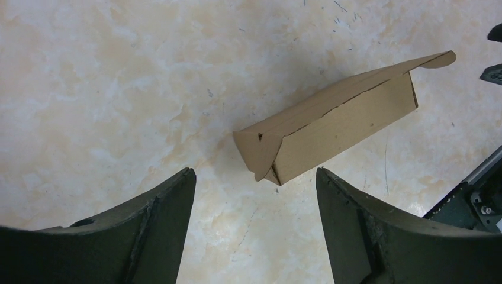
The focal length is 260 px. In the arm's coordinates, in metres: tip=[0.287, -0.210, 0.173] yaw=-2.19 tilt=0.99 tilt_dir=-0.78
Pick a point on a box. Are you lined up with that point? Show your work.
Box: pixel (269, 145)
Where the gripper would land if it went straight down: (223, 171)
Gap right in the picture ≈ 0.021 m
Gap up in the picture ≈ 0.022 m
Picture right, in the arm's axes = (cos(yaw), sin(yaw)) = (cos(-2.19), sin(-2.19)) = (-0.580, -0.814)
Picture up, in the arm's axes = (-sin(yaw), cos(yaw)) = (0.814, -0.580)
Move = gap right * picture right + gap up * picture up = 0.021 * (-0.580, -0.814) + 0.022 * (0.814, -0.580) = (0.006, -0.030) m
Target = tip + move = (0.287, -0.210) + (0.006, -0.030) = (0.293, -0.240) m
Length of the move = sqrt(0.006^2 + (-0.030)^2) = 0.031 m
Lined up (within 0.02 m)? 0.031 >= 0.02, so no
